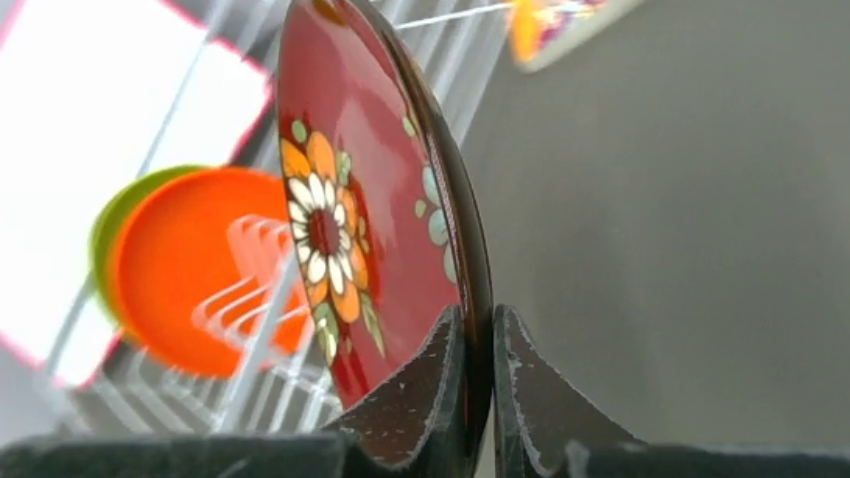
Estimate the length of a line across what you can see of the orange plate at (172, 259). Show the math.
Physical size: about 13.8 cm
Edges: (157, 358), (222, 168)
Size in the image = sqrt((222 - 157)^2 + (358 - 168)^2) = 201 px
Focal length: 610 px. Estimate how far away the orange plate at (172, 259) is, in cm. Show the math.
Depth = focal length * physical size / size in the image = 610 * 13.8 / 201 = 41.9 cm
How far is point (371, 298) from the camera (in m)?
0.210
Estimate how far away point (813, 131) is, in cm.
28.7
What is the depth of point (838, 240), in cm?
26.3
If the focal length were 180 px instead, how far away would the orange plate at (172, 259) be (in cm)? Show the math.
Depth = focal length * physical size / size in the image = 180 * 13.8 / 201 = 12.4 cm
